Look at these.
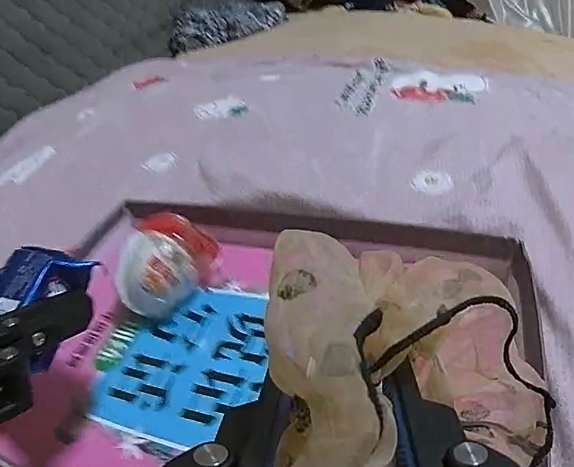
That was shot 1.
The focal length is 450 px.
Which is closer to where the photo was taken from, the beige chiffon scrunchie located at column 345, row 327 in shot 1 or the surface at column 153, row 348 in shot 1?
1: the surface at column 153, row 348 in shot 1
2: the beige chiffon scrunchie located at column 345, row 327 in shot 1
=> 2: the beige chiffon scrunchie located at column 345, row 327 in shot 1
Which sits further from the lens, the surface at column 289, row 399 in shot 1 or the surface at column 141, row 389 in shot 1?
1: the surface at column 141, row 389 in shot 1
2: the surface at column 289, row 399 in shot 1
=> 1: the surface at column 141, row 389 in shot 1
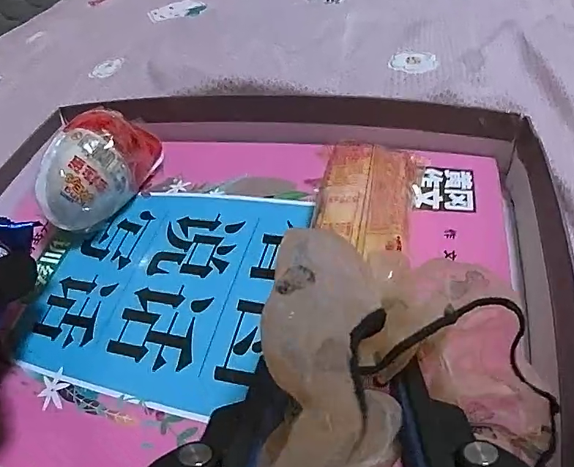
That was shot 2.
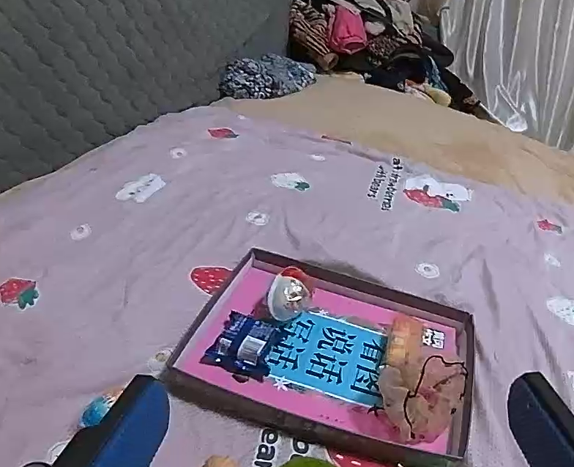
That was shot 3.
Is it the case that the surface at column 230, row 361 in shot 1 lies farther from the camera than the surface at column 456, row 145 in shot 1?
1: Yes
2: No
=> 2: No
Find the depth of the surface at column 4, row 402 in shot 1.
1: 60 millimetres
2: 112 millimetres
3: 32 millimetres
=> 2: 112 millimetres
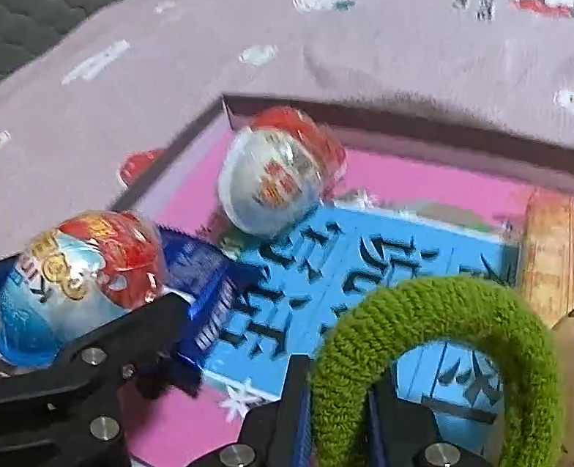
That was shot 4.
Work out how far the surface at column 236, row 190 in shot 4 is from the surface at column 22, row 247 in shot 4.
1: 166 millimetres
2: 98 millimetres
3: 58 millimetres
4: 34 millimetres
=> 1: 166 millimetres
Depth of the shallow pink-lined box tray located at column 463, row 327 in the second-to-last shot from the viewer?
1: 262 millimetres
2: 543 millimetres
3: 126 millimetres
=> 2: 543 millimetres
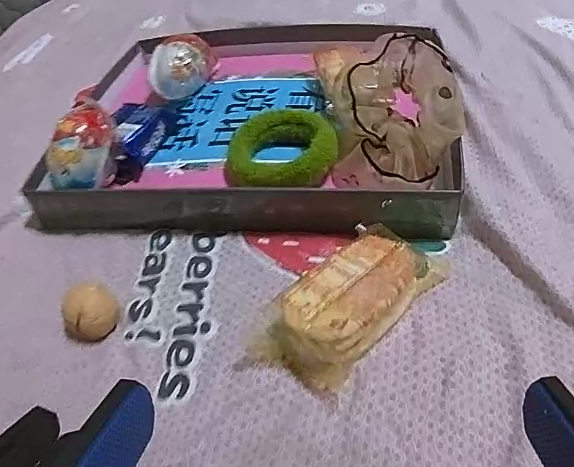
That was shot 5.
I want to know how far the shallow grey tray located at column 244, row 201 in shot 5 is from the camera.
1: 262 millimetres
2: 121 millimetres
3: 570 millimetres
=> 1: 262 millimetres
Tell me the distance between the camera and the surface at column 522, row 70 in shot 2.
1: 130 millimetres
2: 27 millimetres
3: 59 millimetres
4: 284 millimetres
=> 4: 284 millimetres
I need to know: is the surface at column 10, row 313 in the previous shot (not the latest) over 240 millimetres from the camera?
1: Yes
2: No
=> 2: No
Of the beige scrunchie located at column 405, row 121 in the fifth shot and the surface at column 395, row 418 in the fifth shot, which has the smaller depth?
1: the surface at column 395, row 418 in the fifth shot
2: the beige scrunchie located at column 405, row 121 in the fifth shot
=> 1: the surface at column 395, row 418 in the fifth shot
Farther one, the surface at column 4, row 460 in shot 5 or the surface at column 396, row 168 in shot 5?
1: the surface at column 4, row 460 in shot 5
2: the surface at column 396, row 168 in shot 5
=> 2: the surface at column 396, row 168 in shot 5
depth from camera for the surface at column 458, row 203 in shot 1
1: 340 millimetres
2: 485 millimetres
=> 1: 340 millimetres
